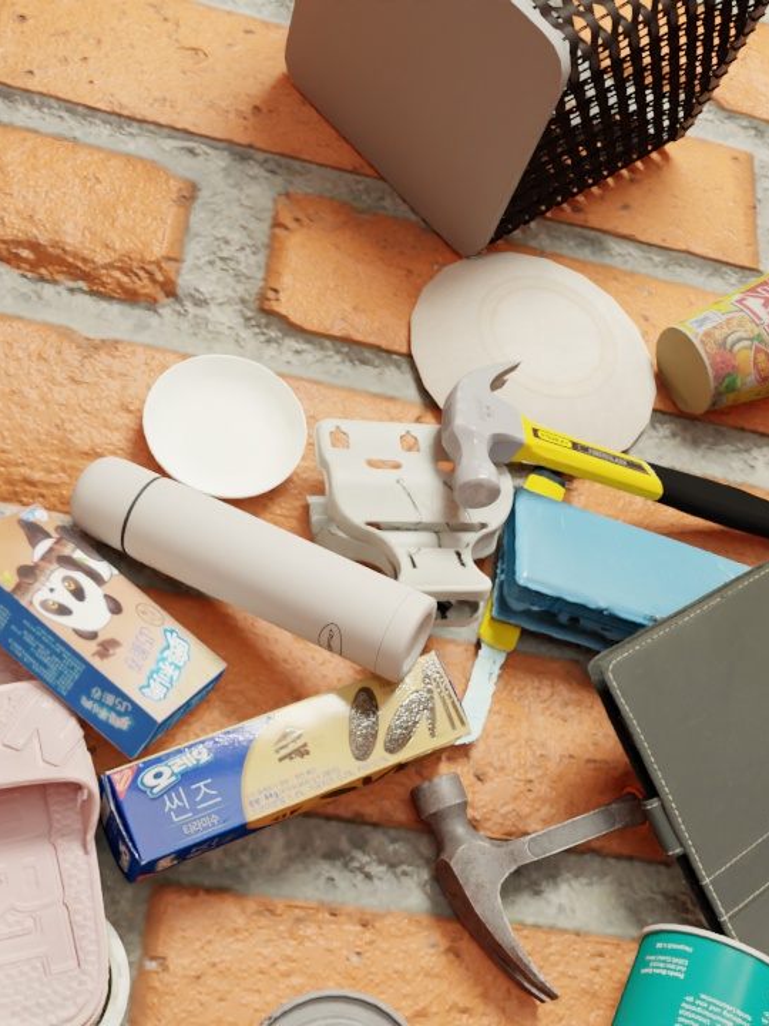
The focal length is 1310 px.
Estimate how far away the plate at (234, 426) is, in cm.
83.8
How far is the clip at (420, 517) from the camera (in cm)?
83.0
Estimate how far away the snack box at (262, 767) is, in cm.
73.9
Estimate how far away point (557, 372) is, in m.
0.92
